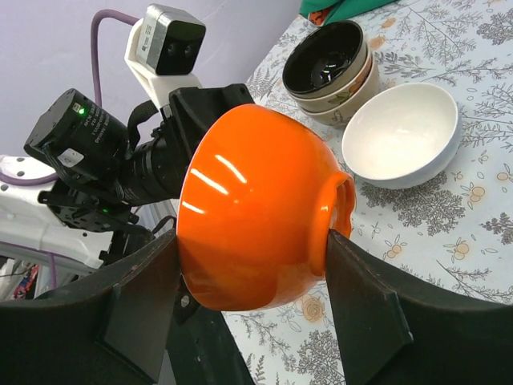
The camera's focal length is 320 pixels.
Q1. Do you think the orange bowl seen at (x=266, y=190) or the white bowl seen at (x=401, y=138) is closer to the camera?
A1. the orange bowl

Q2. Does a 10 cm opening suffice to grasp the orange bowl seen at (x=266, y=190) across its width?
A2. yes

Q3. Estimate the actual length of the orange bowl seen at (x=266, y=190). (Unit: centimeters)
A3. 9.4 cm

